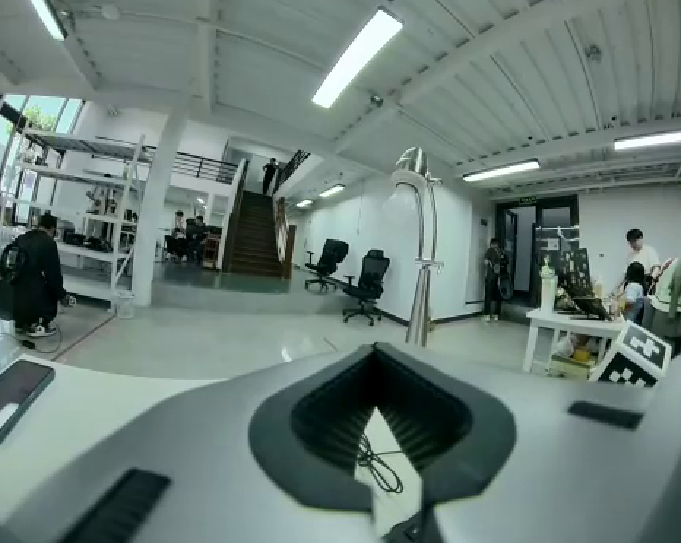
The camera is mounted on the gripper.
Query: In this photo, does the surface at (550,145) lie less than 0.93 m from the point the shot was taken from? Return a boolean.
Result: False
Query: In this photo, does the surface at (471,250) lie less than 2 m from the point the shot was taken from? Return a boolean.
Result: False
Query: In this photo, does the surface at (510,136) lie less than 1.7 m from the point the shot was taken from? Return a boolean.
Result: False
Query: In this photo, does the surface at (219,76) lie less than 1.2 m from the point the shot was taken from? Return a boolean.
Result: False
Query: In this photo, does the surface at (341,247) lie less than 3 m from the point the shot was taken from? Return a boolean.
Result: False
